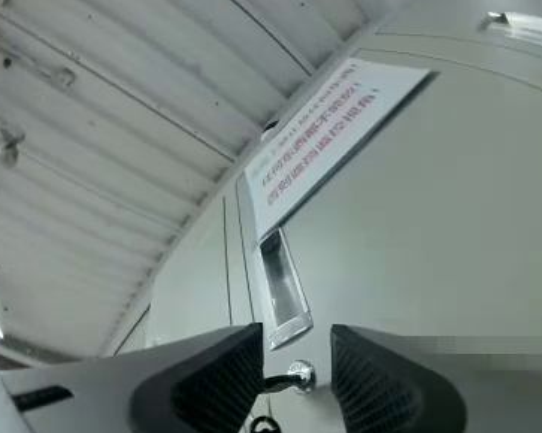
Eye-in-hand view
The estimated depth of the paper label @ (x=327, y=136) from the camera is 213 millimeters.
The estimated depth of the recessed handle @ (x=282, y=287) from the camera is 171 millimeters.
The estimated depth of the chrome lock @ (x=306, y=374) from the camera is 117 millimeters.
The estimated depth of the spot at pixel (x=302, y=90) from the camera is 1242 millimeters.
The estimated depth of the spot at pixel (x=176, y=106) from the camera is 1240 millimeters.
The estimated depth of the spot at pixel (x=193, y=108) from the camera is 1265 millimeters.
